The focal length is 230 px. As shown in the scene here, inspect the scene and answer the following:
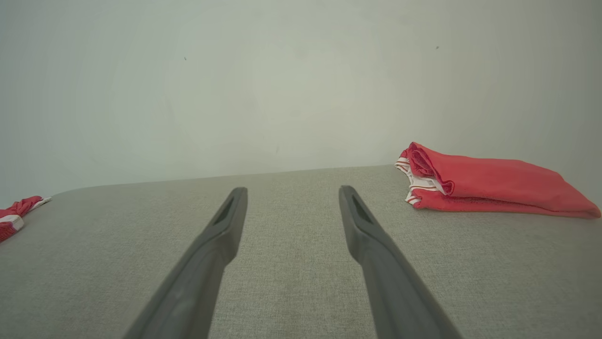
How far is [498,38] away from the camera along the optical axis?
0.466m

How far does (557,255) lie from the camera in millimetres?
219

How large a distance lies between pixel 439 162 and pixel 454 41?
13.04 inches

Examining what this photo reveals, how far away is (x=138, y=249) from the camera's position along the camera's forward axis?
28.1 cm

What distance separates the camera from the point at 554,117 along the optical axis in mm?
514

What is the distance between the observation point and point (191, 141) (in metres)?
0.635

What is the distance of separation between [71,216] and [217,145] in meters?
0.348

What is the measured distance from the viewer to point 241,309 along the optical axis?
0.204 m

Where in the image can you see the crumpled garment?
[16, 212]

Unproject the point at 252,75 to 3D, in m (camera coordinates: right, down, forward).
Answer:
(-0.120, -0.267, 0.551)

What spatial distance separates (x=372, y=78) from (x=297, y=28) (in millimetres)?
201

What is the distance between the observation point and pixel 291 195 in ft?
1.216

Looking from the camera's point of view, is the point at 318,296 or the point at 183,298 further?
the point at 318,296

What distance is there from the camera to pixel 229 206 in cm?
9.6

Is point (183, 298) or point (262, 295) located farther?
point (262, 295)

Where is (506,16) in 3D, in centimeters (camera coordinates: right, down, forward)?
(41.9, -34.9, 44.5)

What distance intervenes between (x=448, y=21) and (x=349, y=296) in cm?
57.8

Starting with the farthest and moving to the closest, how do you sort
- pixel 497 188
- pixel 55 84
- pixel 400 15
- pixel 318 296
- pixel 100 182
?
pixel 100 182, pixel 55 84, pixel 400 15, pixel 497 188, pixel 318 296

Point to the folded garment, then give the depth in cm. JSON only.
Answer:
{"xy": [489, 184], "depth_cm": 28.7}
